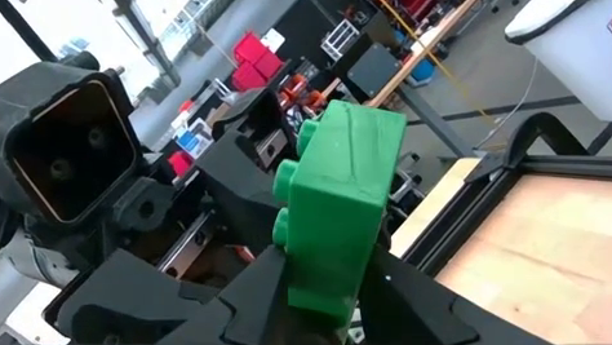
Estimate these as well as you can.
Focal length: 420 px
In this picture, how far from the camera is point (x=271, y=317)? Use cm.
~6.9 centimetres
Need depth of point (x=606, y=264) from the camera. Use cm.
~39.8 centimetres
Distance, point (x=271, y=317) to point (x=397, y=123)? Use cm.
~5.8 centimetres
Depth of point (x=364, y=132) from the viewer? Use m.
~0.100 metres
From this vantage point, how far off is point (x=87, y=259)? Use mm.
~157 millimetres
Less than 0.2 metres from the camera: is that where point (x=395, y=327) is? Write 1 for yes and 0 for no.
1
